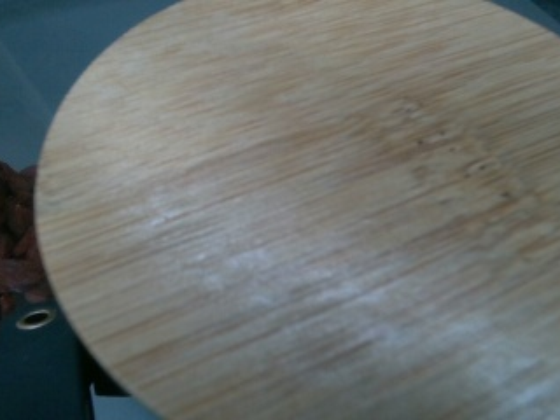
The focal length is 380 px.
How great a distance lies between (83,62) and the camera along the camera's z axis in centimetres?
19.7

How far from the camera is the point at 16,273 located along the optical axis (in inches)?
3.73

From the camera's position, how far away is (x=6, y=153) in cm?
7.8

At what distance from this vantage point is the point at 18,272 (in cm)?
9.5

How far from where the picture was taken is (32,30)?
0.212m

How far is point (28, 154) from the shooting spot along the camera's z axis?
8.3cm
